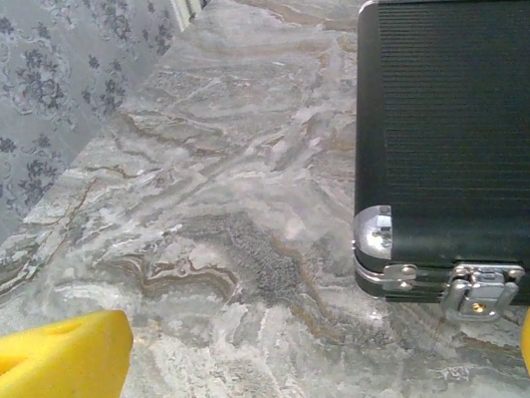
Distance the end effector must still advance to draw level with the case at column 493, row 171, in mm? 81 millimeters
